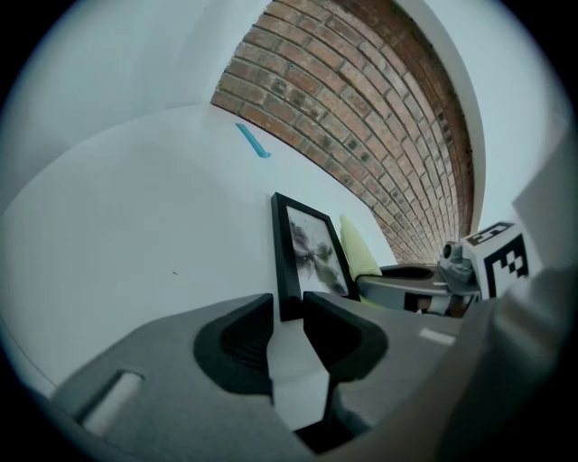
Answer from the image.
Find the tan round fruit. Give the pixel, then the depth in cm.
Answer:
I don't see a tan round fruit.
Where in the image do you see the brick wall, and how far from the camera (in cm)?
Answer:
(361, 118), 36.4 centimeters
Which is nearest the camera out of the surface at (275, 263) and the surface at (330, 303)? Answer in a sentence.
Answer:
Checking the surface at (275, 263) against the surface at (330, 303), the one with less depth is the surface at (330, 303).
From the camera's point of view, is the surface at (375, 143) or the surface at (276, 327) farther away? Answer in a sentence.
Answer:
Between the surface at (276, 327) and the surface at (375, 143), the object deeper in the scene is the surface at (375, 143).
